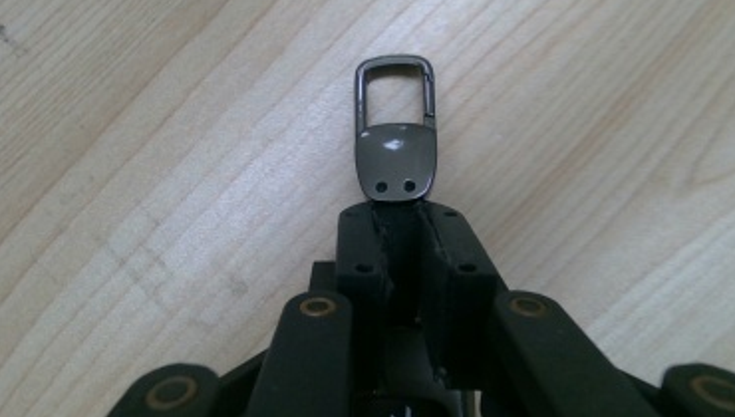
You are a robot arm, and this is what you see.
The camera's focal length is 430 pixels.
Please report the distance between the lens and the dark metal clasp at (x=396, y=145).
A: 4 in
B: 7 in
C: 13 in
A
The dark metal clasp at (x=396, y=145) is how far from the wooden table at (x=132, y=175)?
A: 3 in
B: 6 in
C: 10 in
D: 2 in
A
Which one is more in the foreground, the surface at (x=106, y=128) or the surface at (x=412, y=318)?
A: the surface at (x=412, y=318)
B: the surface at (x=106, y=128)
A
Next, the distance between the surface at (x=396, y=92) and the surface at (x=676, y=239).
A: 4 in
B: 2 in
A
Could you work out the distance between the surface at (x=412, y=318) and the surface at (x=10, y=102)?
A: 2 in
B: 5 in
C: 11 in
B
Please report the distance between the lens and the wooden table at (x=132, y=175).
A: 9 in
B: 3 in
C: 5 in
C
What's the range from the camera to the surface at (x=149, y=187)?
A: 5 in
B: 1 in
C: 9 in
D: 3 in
A
